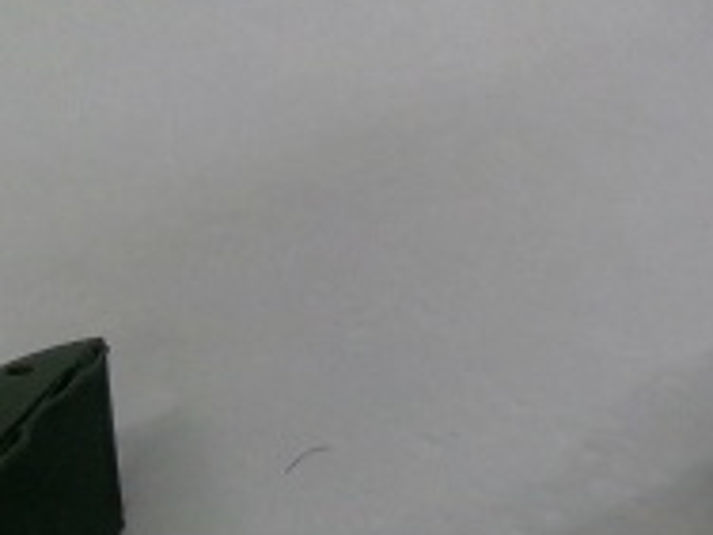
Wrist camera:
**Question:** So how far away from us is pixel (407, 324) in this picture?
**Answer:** 11.2 centimeters.

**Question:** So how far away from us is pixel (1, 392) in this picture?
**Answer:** 7.7 centimeters.

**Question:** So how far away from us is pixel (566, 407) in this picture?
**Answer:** 10.5 centimeters.

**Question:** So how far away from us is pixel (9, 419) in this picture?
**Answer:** 7.2 centimeters.

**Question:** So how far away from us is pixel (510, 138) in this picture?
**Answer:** 12.8 centimeters.

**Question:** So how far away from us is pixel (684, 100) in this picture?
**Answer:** 13.1 centimeters.

